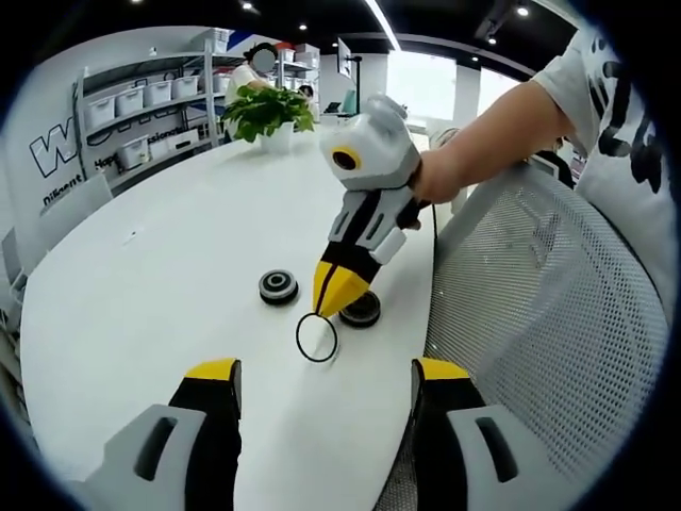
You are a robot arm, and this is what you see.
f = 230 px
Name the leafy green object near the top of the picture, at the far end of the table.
It is a green plant in a white pot.
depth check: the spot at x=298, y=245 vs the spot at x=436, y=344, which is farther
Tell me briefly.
It's the spot at x=298, y=245.
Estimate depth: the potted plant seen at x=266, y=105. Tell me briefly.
About 652 mm from the camera.
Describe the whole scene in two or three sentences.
A wide fisheye view shows a white table in a bright indoor workspace, with shelves of white bins along a wall in the background. A person's arm reaches in from the right, holding a white, black and yellow handheld gripper device near a thin black ring and two round dark parts. Two more yellow-tipped gripper fingers appear at the bottom of the picture.
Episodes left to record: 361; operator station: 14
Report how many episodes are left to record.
There are 361 episodes left to record.
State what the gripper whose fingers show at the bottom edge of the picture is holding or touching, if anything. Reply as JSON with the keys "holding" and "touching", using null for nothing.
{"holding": null, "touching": null}
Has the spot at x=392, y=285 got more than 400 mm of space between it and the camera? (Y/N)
N
